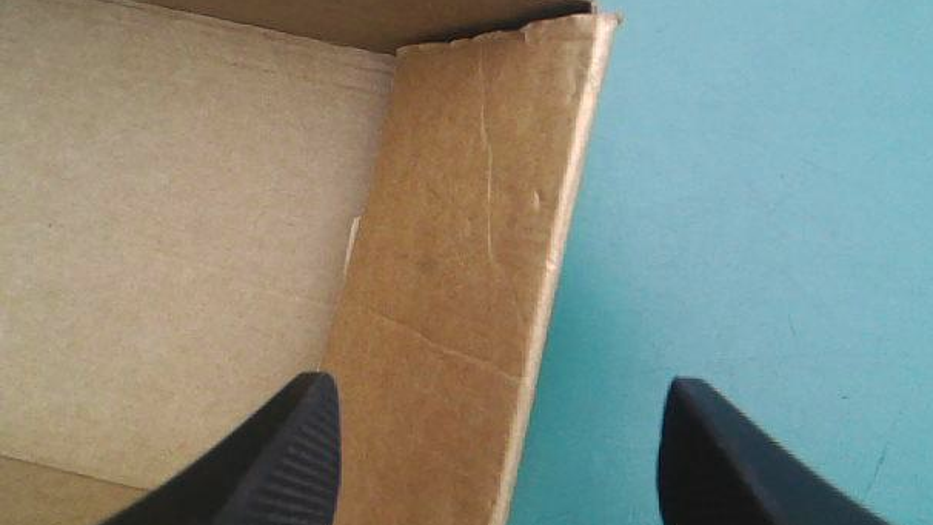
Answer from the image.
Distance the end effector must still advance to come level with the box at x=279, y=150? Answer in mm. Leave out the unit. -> 159
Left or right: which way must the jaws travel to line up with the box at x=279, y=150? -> left
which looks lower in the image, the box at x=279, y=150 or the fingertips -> the fingertips
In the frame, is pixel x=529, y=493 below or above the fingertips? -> below
